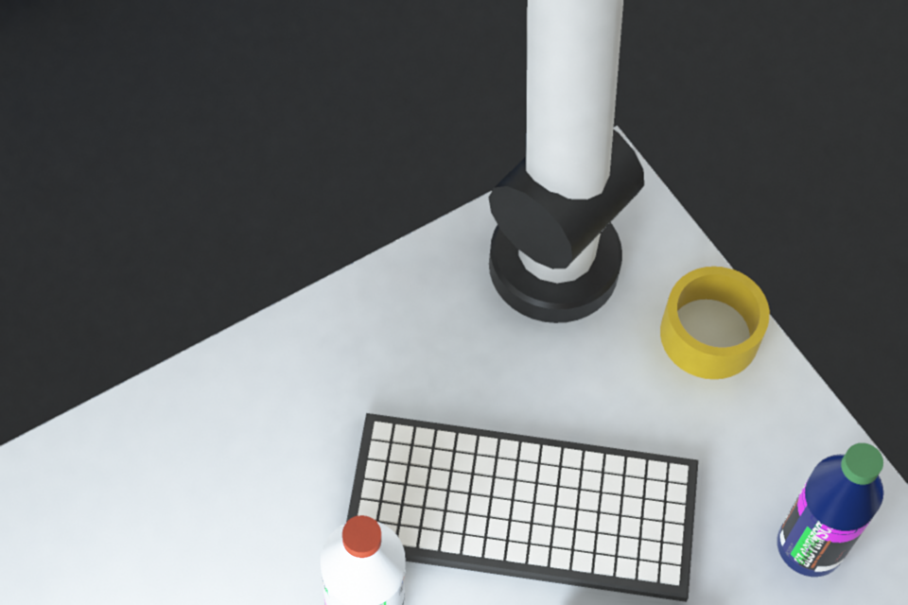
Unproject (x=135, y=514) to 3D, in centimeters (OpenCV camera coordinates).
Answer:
(-27.9, 18.6, 144.1)

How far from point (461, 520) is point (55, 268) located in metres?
1.072

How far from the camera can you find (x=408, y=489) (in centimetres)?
144.3

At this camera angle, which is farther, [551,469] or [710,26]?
[710,26]

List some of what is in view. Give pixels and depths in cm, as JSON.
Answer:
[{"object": "bottle", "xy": [832, 510], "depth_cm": 131.8}]

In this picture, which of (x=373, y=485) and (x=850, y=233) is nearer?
(x=373, y=485)

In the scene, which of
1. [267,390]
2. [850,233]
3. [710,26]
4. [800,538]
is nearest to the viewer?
[800,538]

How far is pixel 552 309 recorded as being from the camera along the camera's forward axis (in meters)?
1.519

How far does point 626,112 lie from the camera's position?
247.1cm

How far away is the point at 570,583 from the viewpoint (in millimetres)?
1418

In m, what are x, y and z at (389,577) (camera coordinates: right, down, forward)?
(-0.050, 0.213, 1.277)

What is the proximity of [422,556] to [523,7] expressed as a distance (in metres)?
1.337

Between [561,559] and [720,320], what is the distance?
11.51 inches

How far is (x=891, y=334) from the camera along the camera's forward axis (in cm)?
230.4

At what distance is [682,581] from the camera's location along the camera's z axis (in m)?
1.413

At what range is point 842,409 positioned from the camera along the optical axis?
151.3 cm

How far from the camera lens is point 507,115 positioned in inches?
96.89

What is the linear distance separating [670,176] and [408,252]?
0.926 meters
